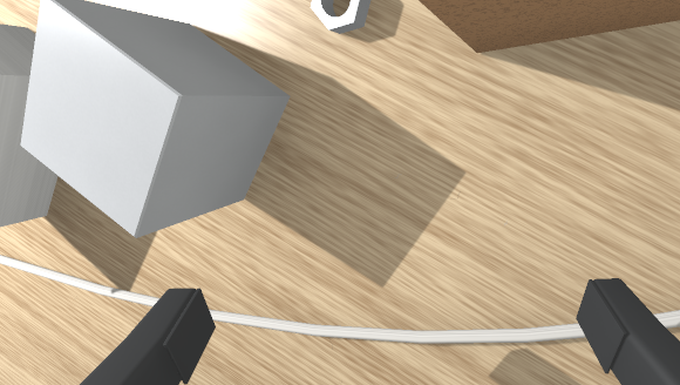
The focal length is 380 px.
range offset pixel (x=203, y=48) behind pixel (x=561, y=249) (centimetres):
2.9
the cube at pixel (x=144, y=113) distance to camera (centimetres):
11.4
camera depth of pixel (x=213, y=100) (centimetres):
11.8
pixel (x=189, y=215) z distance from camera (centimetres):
14.5
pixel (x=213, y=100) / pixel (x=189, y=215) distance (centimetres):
4.7
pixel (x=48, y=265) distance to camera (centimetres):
24.7
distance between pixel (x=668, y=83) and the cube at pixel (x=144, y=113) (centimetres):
14.5
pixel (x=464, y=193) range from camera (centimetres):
12.8
